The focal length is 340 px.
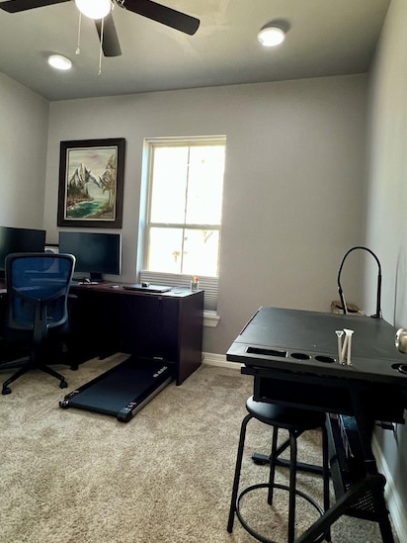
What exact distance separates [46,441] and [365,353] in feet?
6.10

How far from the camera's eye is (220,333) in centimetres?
360

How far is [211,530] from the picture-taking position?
1.49m

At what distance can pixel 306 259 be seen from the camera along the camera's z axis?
331 centimetres

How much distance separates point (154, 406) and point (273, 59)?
3062mm

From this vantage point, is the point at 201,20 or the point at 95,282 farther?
the point at 95,282

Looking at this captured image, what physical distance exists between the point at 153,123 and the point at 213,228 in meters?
1.36

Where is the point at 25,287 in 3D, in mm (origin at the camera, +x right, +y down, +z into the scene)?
(-1447, 113, 2700)

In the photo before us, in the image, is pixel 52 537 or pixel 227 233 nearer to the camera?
pixel 52 537

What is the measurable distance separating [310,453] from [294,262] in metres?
1.71

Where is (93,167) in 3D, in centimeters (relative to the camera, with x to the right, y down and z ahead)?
(-130, -124, 386)

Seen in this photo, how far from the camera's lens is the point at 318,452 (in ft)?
7.06

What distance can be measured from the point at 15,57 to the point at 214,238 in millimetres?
2610

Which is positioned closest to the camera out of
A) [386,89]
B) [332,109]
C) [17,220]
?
[386,89]

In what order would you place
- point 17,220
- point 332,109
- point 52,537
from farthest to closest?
point 17,220
point 332,109
point 52,537

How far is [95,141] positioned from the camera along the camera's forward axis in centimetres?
382

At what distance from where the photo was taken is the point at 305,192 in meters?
3.28

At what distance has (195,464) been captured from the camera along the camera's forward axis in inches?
76.3

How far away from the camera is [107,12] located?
1.88 metres

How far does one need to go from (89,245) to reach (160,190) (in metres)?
1.01

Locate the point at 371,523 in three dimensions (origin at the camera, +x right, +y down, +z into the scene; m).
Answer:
(0.75, 1.11, 1.62)

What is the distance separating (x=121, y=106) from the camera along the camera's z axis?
147 inches

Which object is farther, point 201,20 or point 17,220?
point 17,220
